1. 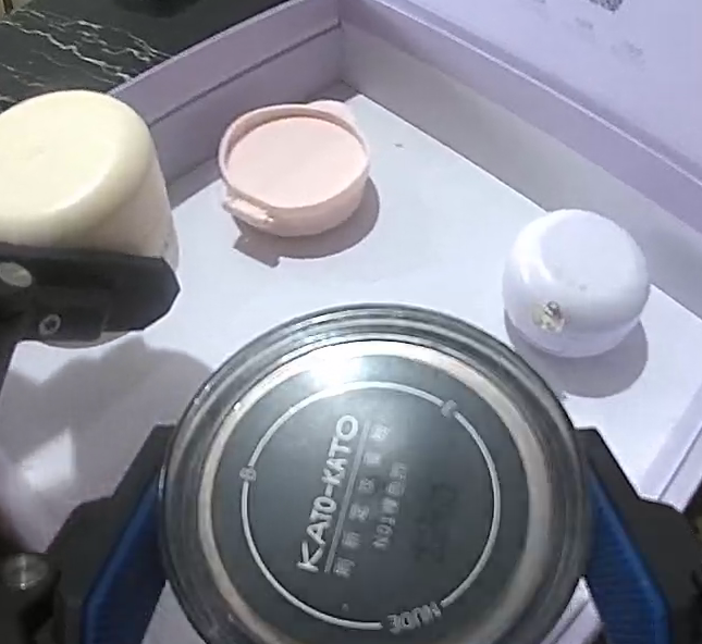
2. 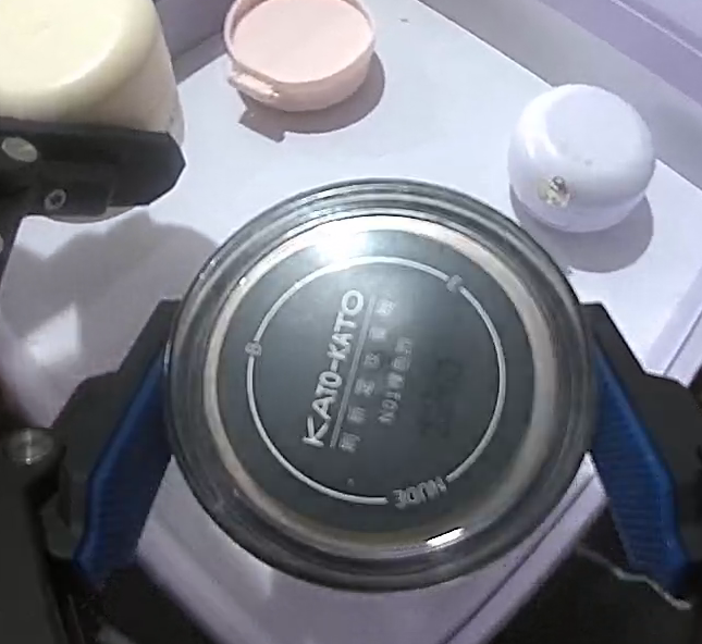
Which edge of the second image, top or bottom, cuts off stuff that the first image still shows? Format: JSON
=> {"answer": "top"}
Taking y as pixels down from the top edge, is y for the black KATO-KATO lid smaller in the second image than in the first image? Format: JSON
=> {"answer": "yes"}
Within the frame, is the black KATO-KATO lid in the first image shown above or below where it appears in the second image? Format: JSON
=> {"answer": "below"}
